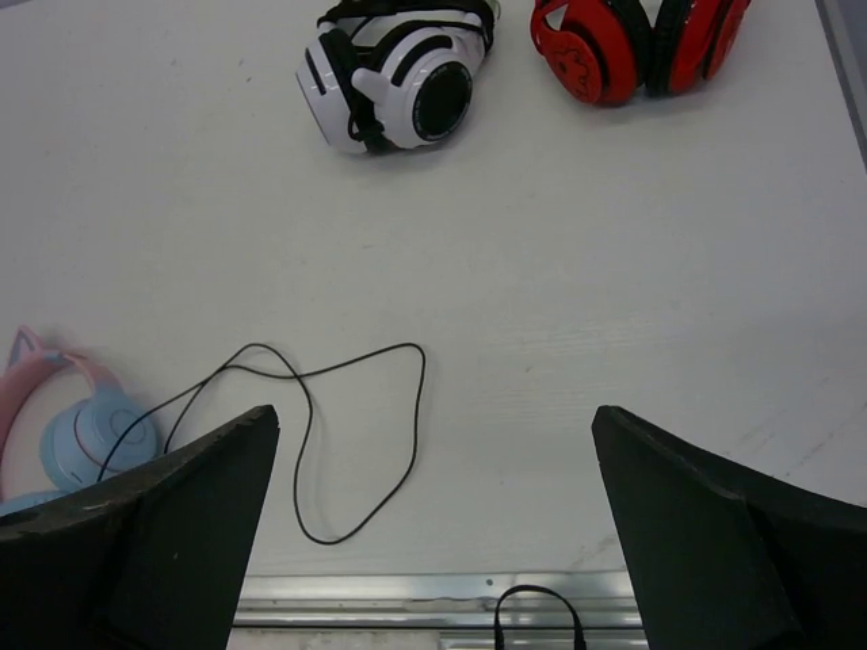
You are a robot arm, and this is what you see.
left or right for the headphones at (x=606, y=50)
Right.

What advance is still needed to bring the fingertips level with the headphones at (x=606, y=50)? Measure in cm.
About 33.0 cm.

